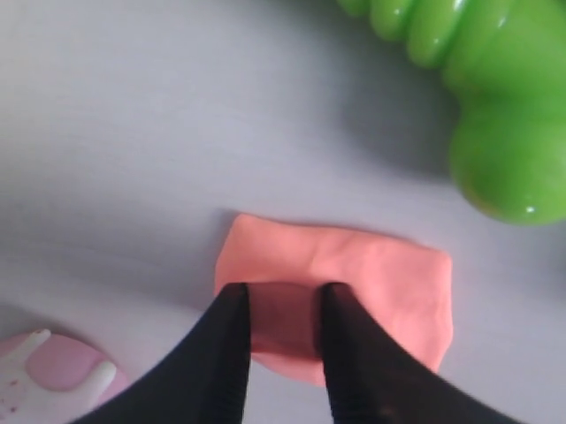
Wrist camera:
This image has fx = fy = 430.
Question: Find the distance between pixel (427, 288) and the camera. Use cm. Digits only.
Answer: 11.2

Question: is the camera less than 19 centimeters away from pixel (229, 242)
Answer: yes

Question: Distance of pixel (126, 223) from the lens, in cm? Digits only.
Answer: 13.0

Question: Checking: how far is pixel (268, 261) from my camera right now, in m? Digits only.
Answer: 0.113

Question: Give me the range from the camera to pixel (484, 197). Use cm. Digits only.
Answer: 9.5

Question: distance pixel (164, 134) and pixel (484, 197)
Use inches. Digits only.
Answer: 3.2

